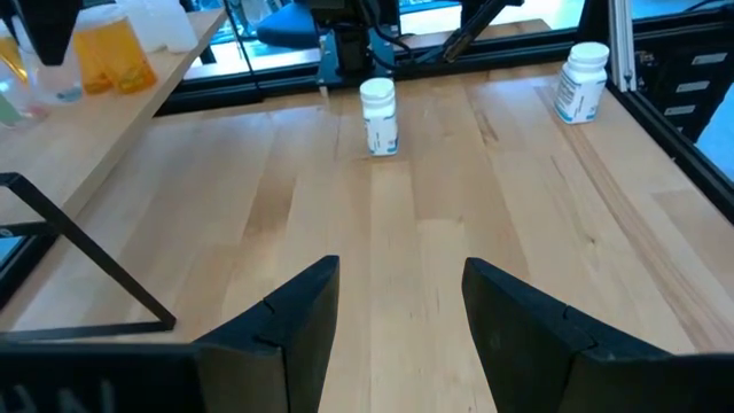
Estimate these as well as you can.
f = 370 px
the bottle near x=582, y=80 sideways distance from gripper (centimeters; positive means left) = -23.4
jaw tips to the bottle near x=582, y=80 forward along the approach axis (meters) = 0.356
